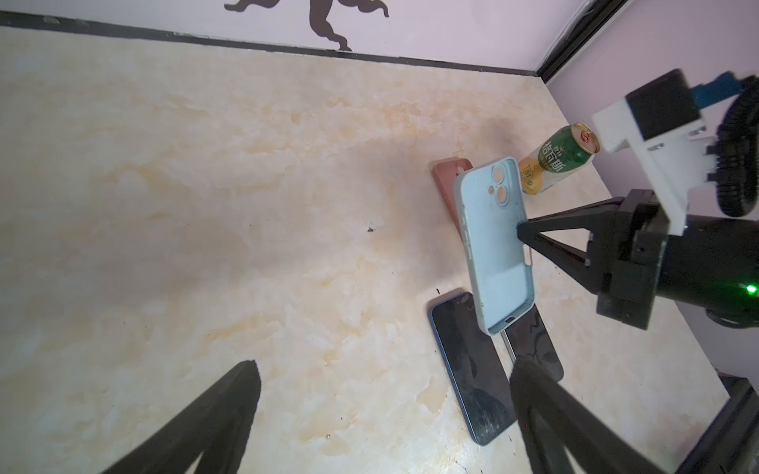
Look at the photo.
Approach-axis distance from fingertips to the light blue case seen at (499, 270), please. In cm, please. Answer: Along the gripper's pointing direction, the light blue case seen at (499, 270) lies ahead of the fingertips by 14.8 cm.
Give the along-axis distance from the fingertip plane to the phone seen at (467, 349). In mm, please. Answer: Moving straight along its axis, the tool tip reaches the level of the phone seen at (467, 349) after 162 mm.
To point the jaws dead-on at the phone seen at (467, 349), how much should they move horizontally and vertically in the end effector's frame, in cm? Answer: The in-plane displacement from the gripper axis to the phone seen at (467, 349) amounts to 10.4 cm to the right and 18.2 cm down.
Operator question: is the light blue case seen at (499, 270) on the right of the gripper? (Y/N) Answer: Y.
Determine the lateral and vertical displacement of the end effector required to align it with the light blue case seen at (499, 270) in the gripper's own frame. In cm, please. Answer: To line the gripper up with the light blue case seen at (499, 270) in its own frame, it should move 11.3 cm to the right and 6.3 cm down.
